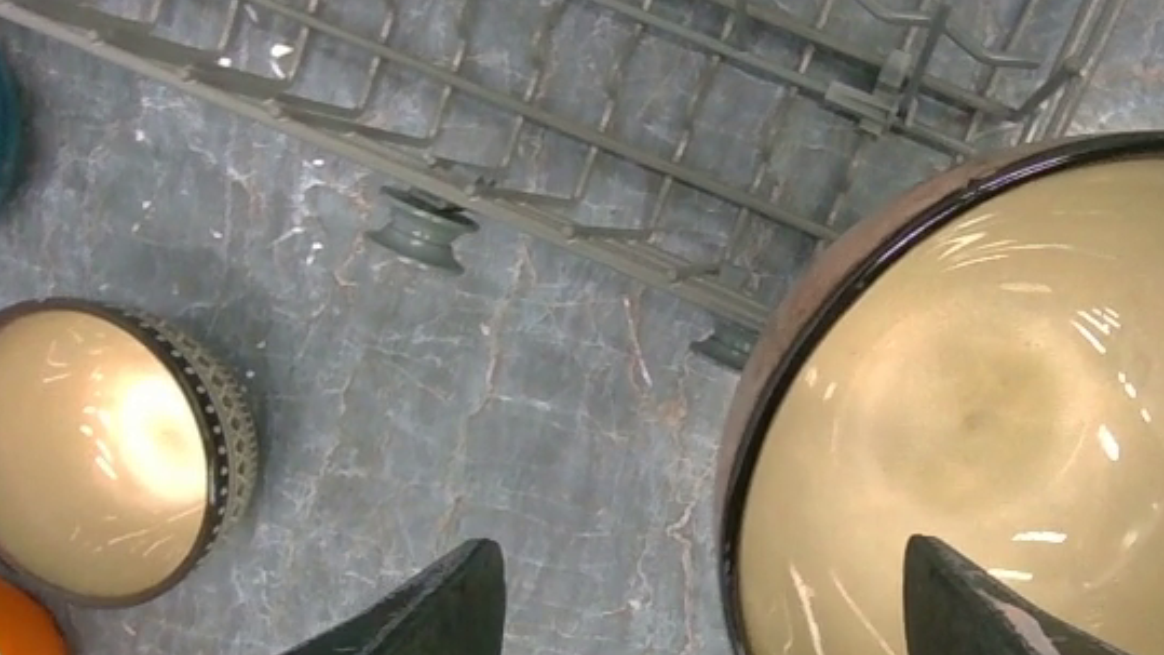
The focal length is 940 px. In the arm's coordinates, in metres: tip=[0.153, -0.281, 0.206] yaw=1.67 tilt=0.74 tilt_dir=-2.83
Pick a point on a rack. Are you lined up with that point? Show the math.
Rack: at (648, 85)
Going straight down, the gripper lands at: (806, 399)
Error right in the image ≈ -0.056 m
Error up in the image ≈ 0.110 m
Image right, in the arm's axes = (cos(yaw), sin(yaw)) = (cos(1.67), sin(1.67)) = (-0.099, 0.995)
Image up, in the arm's axes = (-sin(yaw), cos(yaw)) = (-0.995, -0.099)
Move = error right * image right + error up * image up = -0.056 * (-0.099, 0.995) + 0.110 * (-0.995, -0.099) = (-0.104, -0.067) m
Goal = tip + move = (0.153, -0.281) + (-0.104, -0.067) = (0.049, -0.348) m
Distance to move = sqrt((-0.104)^2 + (-0.067)^2) = 0.124 m
Lined up (within 0.02 m)? 0.124 >= 0.02, so no
